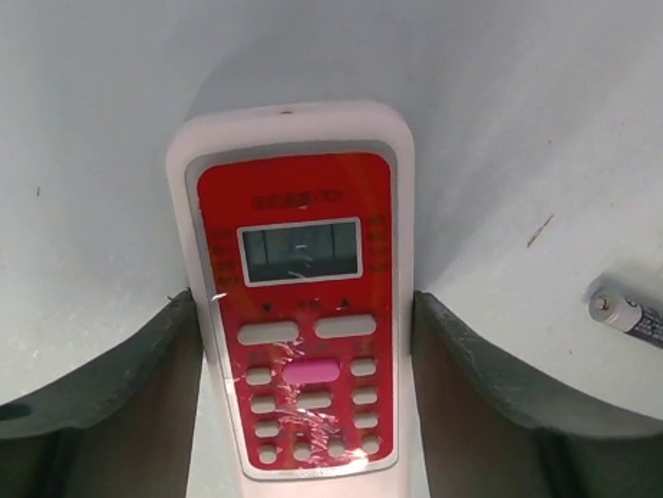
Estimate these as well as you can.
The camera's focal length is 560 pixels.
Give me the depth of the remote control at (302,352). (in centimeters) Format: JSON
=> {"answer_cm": 14.2}
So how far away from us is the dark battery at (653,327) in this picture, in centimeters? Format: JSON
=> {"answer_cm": 16.5}
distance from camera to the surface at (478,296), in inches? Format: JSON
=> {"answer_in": 6.3}
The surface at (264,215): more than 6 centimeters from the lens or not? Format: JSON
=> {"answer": true}
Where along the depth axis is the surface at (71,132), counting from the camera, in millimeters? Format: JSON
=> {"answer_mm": 126}
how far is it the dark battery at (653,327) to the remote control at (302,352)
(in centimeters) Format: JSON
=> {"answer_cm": 10.3}
